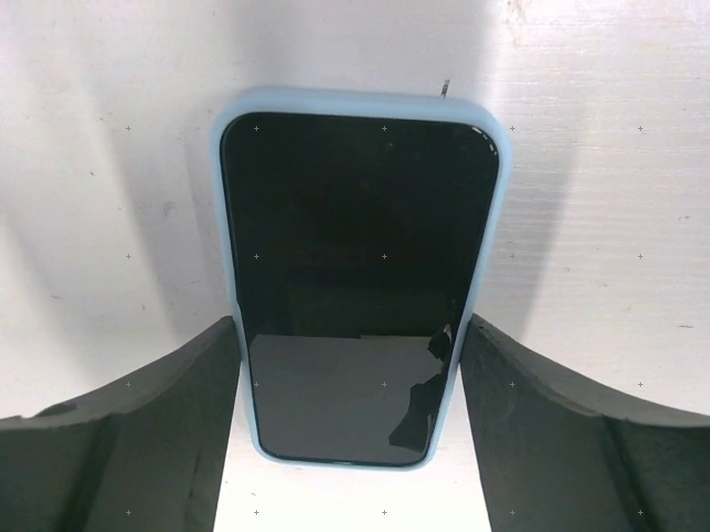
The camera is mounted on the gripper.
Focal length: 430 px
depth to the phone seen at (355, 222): 11.4 cm
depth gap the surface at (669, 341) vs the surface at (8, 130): 3.7 cm
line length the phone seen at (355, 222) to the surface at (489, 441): 6.8 cm
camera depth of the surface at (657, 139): 11.0 cm
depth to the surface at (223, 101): 10.8 cm
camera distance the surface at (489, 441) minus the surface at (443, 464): -8.5 cm
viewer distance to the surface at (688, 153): 11.2 cm
